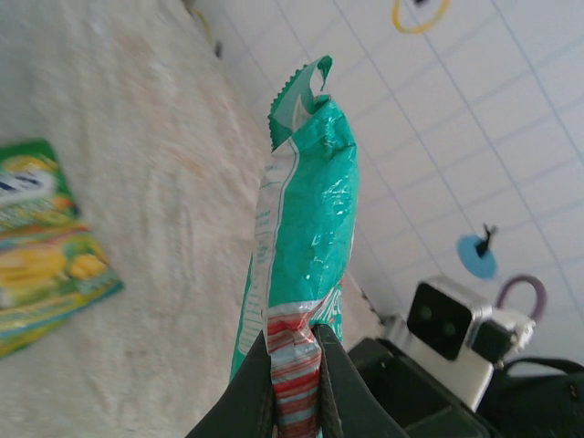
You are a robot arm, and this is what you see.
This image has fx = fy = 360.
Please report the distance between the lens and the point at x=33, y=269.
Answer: Roughly 28.4 centimeters.
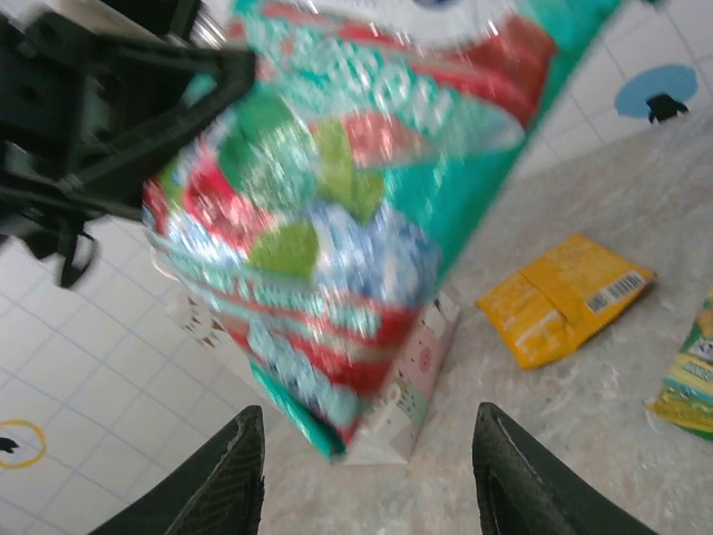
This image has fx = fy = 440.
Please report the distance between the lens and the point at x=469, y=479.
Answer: Roughly 35.5 centimeters.
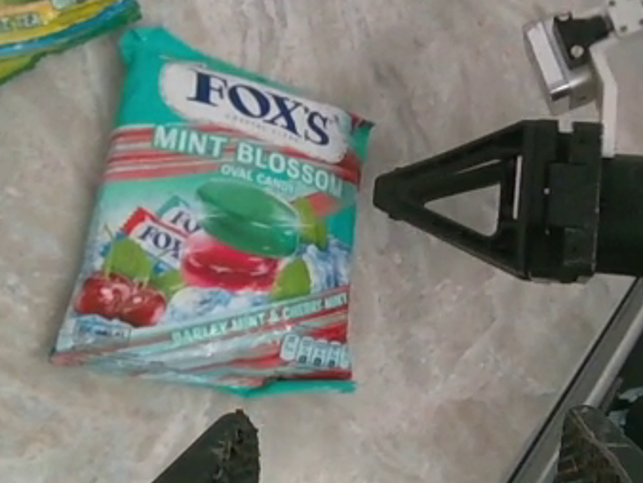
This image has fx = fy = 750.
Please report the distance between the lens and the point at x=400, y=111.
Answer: Roughly 43.6 centimeters.
